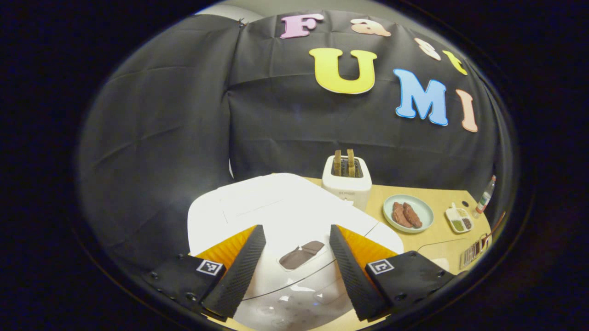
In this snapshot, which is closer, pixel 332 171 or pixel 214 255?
pixel 214 255

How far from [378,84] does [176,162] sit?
1.108 meters

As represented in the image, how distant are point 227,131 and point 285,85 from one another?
497 millimetres

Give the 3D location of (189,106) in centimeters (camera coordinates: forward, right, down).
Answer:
(58.0, -57.1, -37.3)

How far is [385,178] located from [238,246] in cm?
85.0

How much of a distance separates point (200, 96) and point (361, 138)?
932 millimetres

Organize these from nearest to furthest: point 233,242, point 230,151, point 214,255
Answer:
point 214,255 < point 233,242 < point 230,151

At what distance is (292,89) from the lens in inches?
26.60

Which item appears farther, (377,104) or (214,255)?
(377,104)

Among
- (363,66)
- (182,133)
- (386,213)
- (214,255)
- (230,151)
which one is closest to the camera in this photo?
(214,255)

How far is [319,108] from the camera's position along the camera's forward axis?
2.222 feet

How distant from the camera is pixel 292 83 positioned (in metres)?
0.661

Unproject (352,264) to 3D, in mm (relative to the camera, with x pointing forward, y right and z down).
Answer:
(75, 39, 75)

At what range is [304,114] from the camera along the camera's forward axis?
2.332 feet

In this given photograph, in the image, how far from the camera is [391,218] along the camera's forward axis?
419 mm

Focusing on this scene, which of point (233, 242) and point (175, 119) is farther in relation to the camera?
point (175, 119)

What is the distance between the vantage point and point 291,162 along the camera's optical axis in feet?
2.794

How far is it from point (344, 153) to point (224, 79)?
92.8 cm

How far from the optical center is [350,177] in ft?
1.338

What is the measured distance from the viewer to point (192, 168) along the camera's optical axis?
67.4 centimetres

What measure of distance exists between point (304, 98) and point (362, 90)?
299mm

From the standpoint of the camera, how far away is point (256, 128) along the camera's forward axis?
0.824 m

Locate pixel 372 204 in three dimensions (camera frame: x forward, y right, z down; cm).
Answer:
(52.9, 31.5, 17.2)
